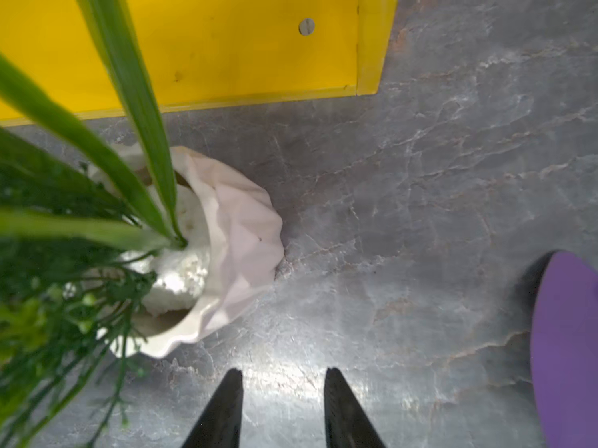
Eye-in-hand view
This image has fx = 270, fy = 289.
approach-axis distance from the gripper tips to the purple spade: 27 millimeters
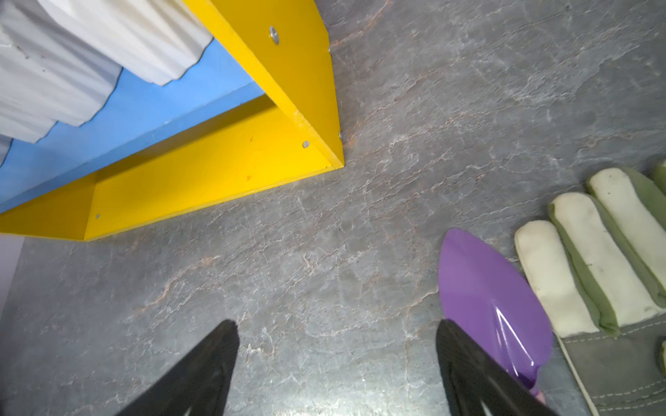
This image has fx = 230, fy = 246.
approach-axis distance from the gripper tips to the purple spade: 63 millimeters
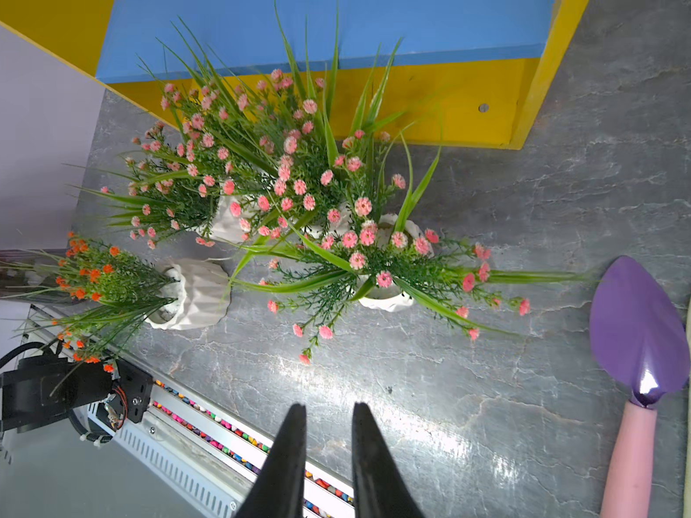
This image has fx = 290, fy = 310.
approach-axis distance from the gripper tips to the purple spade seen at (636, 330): 124 millimeters
